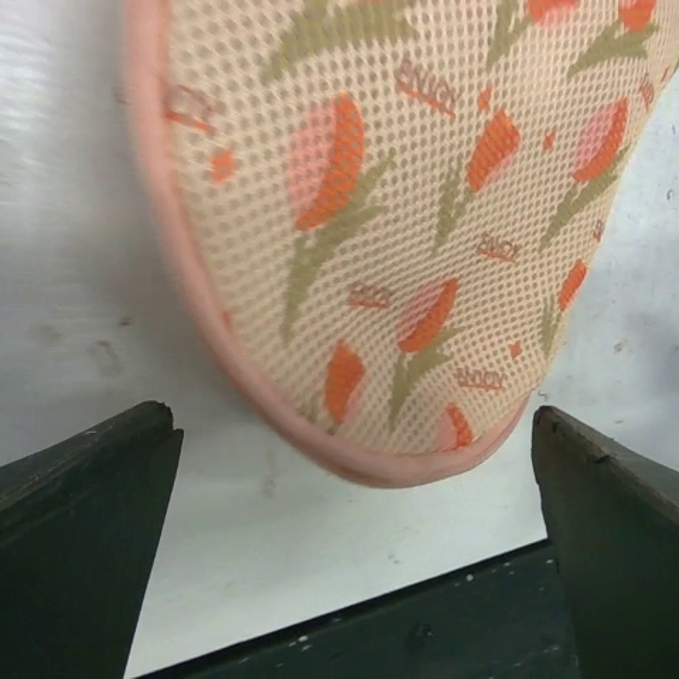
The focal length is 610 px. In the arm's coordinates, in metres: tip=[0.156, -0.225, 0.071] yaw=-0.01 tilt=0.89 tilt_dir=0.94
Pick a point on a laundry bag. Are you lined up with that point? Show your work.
Laundry bag: at (385, 140)
Going straight down, the gripper lands at: (335, 409)
Offset right in the picture ≈ 0.008 m
Offset up in the picture ≈ 0.064 m
Picture right, in the arm's axes = (cos(yaw), sin(yaw)) = (cos(-0.01), sin(-0.01)) = (1.000, -0.010)
Picture up, in the arm's axes = (-sin(yaw), cos(yaw)) = (0.010, 1.000)
Move = offset right × picture right + offset up × picture up = 0.008 × (1.000, -0.010) + 0.064 × (0.010, 1.000) = (0.009, 0.064) m
Goal = tip + move = (0.156, -0.225) + (0.009, 0.064) = (0.165, -0.161) m
Length of the move = √(0.009² + 0.064²) = 0.065 m
Lined up (within 0.02 m)? 0.065 ≥ 0.02, so no
